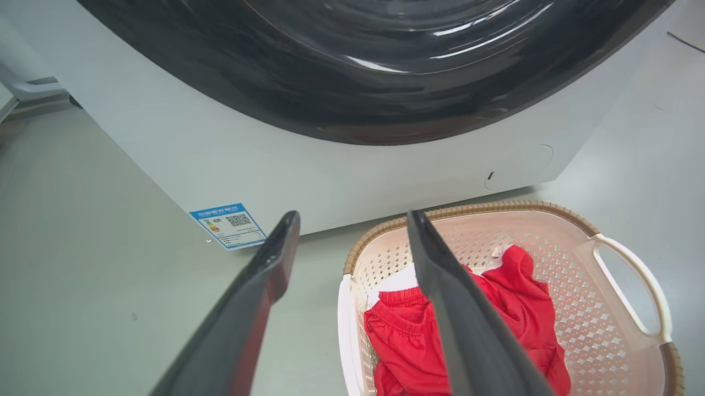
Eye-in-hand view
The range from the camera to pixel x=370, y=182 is 0.38 meters.
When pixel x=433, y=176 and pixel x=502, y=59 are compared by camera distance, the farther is pixel x=433, y=176.
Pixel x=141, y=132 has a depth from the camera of 0.26 meters.
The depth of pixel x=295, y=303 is 0.44 meters.
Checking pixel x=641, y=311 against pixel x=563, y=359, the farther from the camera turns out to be pixel x=641, y=311.
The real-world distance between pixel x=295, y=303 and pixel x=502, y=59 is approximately 0.42 meters.
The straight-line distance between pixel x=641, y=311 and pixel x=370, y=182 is 0.49 meters.
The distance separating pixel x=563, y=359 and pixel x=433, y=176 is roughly 0.28 meters.
